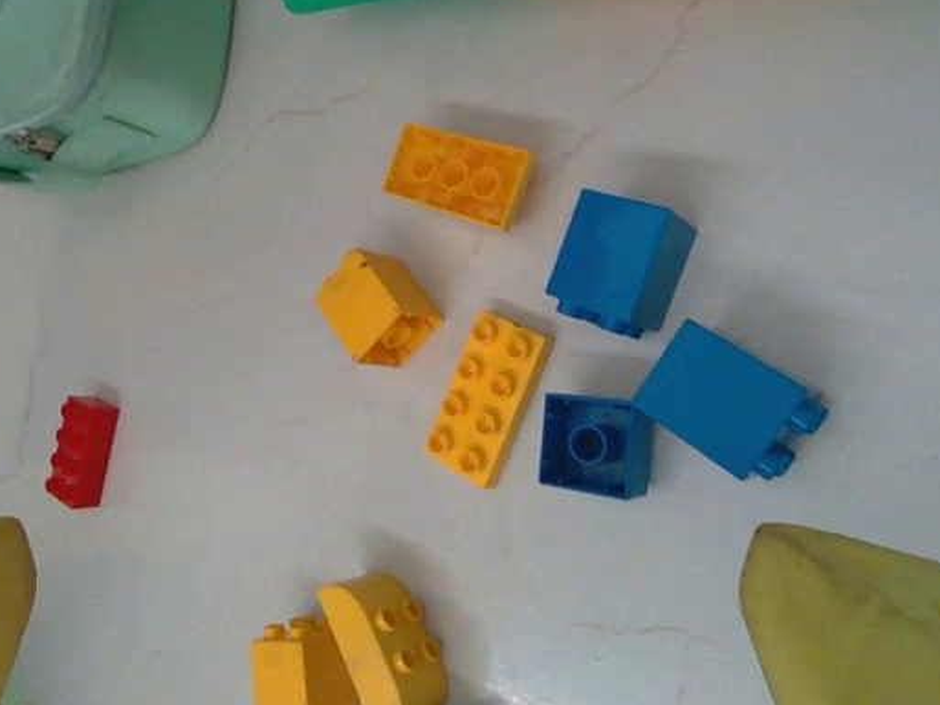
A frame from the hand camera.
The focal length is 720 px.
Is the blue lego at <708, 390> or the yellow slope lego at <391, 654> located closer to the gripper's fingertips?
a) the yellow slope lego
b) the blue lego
b
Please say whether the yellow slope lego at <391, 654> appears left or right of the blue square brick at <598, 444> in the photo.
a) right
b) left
b
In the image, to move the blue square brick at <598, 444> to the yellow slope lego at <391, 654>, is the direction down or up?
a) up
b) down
b
